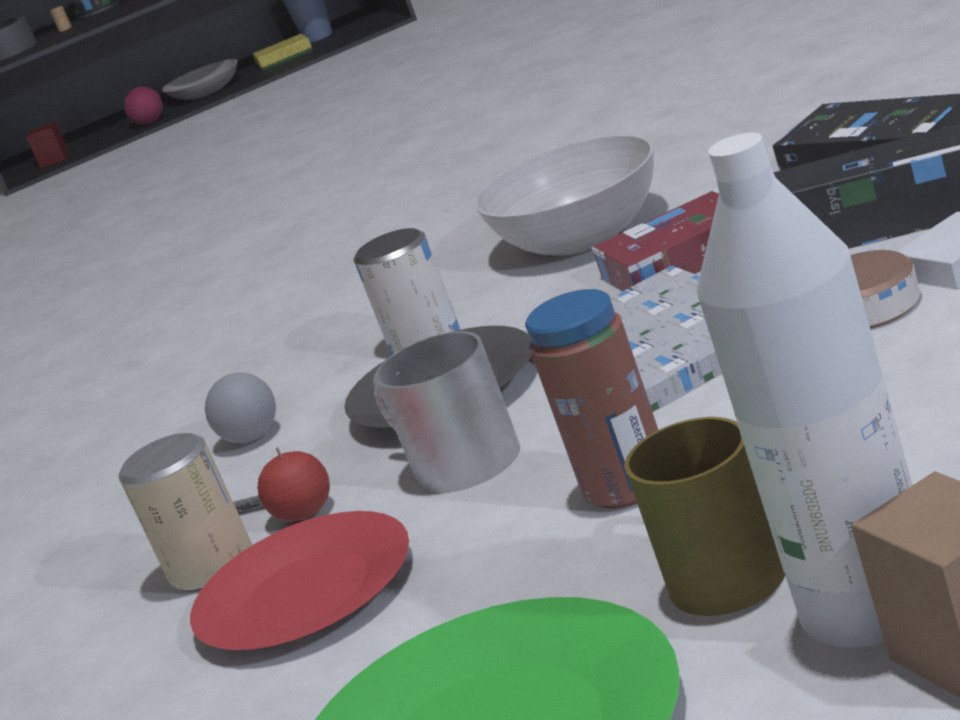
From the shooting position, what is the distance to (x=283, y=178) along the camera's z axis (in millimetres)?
2410

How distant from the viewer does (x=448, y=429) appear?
1343mm

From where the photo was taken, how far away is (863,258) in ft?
4.65

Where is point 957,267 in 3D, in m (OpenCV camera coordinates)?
(0.390, -0.076, 1.383)

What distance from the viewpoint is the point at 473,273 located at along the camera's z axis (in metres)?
1.80

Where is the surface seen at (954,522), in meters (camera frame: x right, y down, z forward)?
(0.258, 0.088, 0.921)

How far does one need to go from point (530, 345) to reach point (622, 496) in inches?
5.14

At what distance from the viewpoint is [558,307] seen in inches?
48.32

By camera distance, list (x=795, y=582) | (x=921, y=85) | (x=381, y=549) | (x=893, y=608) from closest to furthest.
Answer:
(x=893, y=608), (x=795, y=582), (x=381, y=549), (x=921, y=85)

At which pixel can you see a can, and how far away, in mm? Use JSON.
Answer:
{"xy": [184, 508], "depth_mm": 1330}

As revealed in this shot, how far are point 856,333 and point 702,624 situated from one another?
0.799ft

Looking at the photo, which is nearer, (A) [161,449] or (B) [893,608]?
(B) [893,608]

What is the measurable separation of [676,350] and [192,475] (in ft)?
1.35

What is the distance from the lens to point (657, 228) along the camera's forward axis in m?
1.64

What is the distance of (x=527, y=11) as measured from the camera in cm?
284.2

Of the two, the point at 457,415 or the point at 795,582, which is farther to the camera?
the point at 457,415

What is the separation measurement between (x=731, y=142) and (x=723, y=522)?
25.7cm

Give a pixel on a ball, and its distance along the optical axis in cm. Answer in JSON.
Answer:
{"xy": [240, 407], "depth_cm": 155.9}

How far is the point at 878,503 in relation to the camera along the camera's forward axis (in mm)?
973
